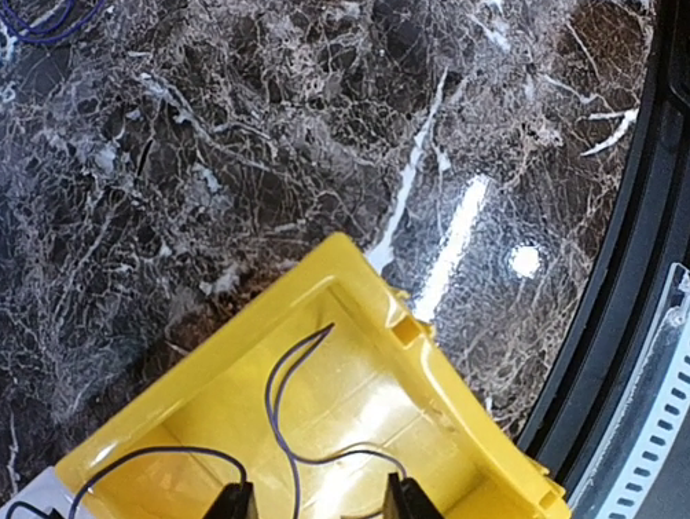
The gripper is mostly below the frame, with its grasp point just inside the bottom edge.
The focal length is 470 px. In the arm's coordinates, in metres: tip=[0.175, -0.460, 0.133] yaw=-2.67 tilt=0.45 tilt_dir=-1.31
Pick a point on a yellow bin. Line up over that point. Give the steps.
Yellow bin: at (378, 386)
Spot straight below the gripper: (293, 378)
Gap right in the picture ≈ 0.039 m
Gap up in the picture ≈ -0.005 m
Picture right, in the arm's axes = (cos(yaw), sin(yaw)) = (cos(-2.67), sin(-2.67)) = (-0.891, -0.454)
Picture up, in the arm's axes = (-sin(yaw), cos(yaw)) = (0.454, -0.891)
Move = gap right × picture right + gap up × picture up = 0.039 × (-0.891, -0.454) + (-0.005) × (0.454, -0.891) = (-0.037, -0.013) m
Goal = tip + move = (0.175, -0.460) + (-0.037, -0.013) = (0.138, -0.473) m
Distance to move = √((-0.037)² + (-0.013)²) = 0.039 m
Already lined up (within 0.02 m)? 0.039 ≥ 0.02, so no
